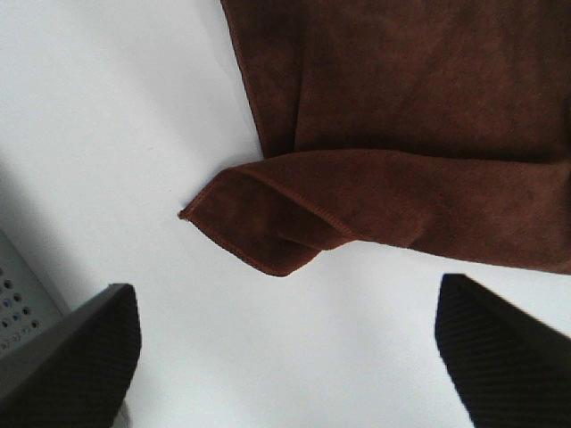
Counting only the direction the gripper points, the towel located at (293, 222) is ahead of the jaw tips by 15.9 centimetres.
